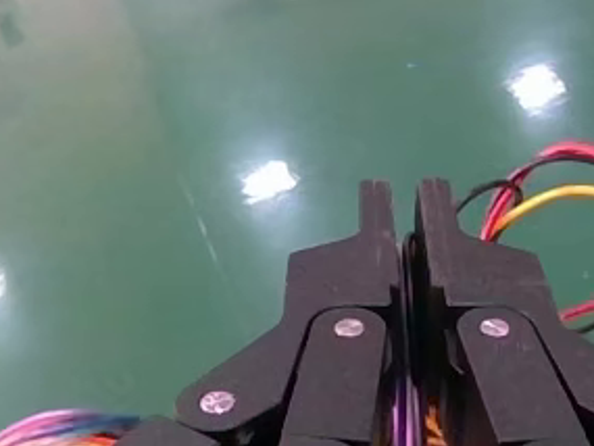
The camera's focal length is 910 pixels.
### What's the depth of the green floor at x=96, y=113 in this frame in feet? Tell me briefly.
Estimated at 9.6 ft.

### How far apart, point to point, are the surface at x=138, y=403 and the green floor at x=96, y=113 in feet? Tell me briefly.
roughly 4.0 ft

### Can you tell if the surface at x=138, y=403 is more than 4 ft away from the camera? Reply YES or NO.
YES.

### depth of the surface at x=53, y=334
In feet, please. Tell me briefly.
Depth: 7.2 ft.

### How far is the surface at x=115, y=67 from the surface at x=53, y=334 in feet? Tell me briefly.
Close to 4.0 ft.

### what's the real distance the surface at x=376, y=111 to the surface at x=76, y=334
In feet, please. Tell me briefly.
Estimated: 3.4 ft.

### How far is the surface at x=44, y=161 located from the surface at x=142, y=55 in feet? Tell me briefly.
Somewhere around 1.9 ft.

